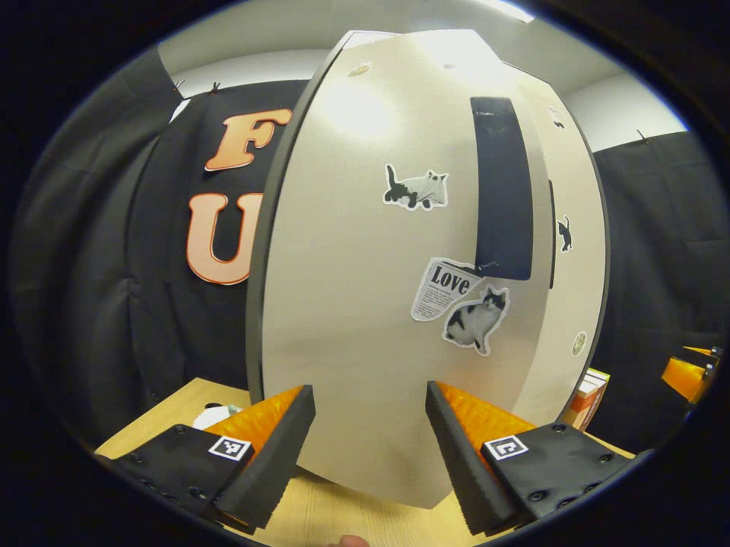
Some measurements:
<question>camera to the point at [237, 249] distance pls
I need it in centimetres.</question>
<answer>Around 77.3cm</answer>
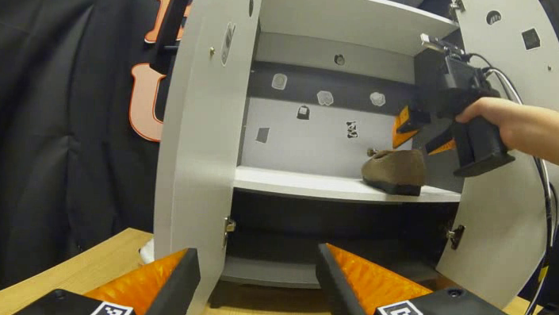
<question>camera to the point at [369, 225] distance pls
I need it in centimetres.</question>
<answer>Around 76.6cm</answer>
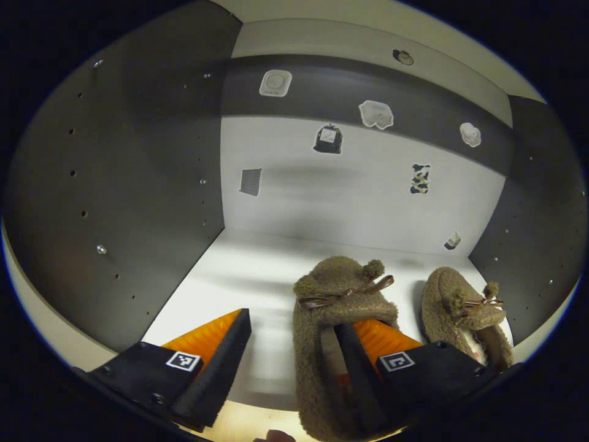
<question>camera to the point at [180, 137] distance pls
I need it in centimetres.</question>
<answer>Around 16.7cm</answer>
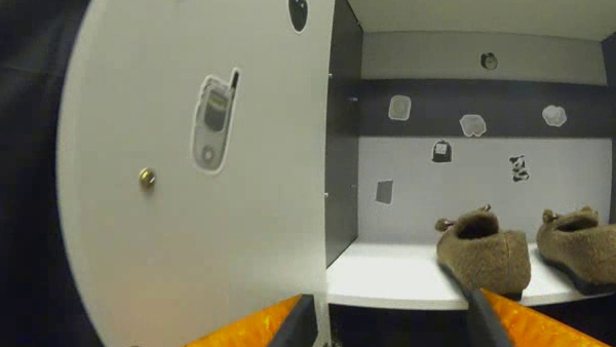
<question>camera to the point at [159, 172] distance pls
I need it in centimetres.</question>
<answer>Around 13.5cm</answer>
